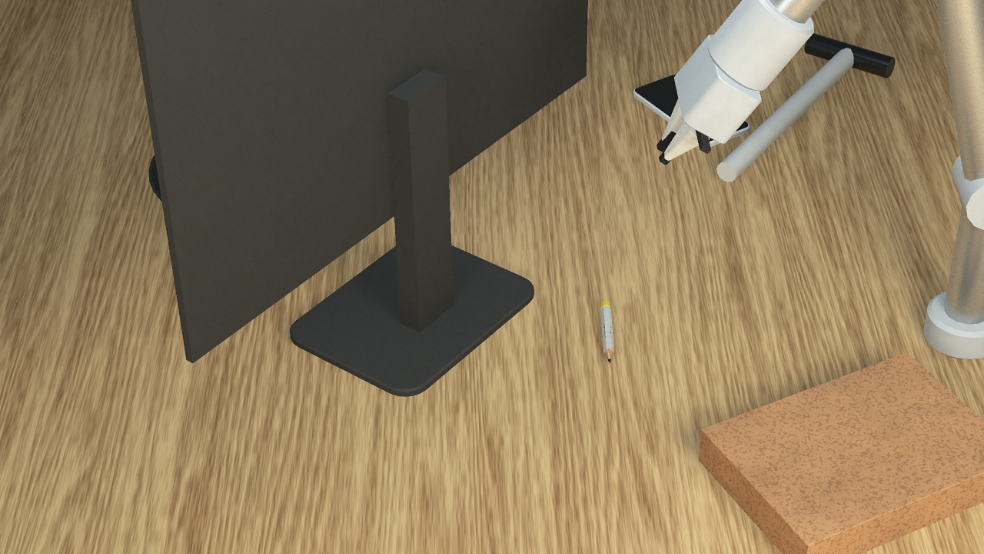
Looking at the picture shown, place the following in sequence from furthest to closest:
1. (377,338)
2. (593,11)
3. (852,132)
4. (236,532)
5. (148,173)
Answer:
(593,11) > (852,132) > (148,173) > (377,338) > (236,532)

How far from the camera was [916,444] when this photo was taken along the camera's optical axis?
5.221 feet

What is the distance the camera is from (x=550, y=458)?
5.389 feet

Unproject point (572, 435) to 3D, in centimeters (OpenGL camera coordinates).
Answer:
(7.6, -14.9, -166.6)

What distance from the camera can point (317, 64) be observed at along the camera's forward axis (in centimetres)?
152.9

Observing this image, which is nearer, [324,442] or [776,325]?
[324,442]

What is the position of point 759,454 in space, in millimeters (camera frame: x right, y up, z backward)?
(239, -159, -1584)

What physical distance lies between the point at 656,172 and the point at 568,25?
24.7cm

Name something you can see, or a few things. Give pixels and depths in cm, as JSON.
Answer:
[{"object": "monitor", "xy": [340, 158], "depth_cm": 160.7}, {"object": "hammer", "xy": [805, 97], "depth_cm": 209.8}]

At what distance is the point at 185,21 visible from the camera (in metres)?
1.376

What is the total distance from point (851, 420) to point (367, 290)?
20.44 inches

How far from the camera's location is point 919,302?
1.821 metres

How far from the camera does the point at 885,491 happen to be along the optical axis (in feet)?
5.066

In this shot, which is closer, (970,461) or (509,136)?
(970,461)

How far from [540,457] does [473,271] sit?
28.1 cm

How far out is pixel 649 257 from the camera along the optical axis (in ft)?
6.197

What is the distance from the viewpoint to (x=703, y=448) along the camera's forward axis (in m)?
1.619

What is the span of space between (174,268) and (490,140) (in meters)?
0.439
